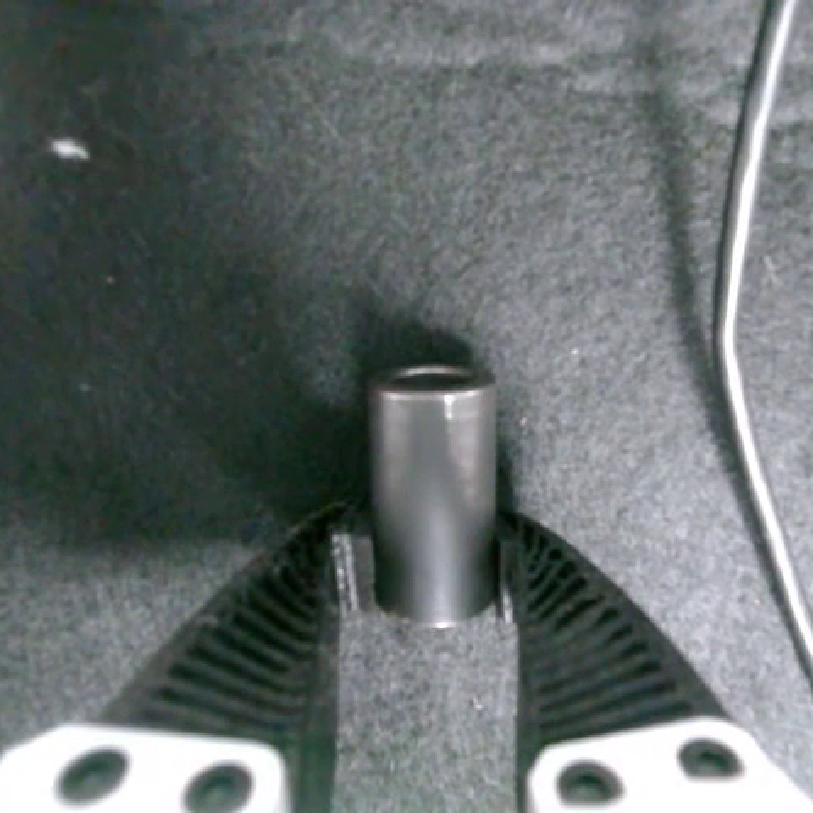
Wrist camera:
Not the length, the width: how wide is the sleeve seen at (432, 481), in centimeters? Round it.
2 cm
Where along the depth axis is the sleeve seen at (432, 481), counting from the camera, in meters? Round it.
0.11 m
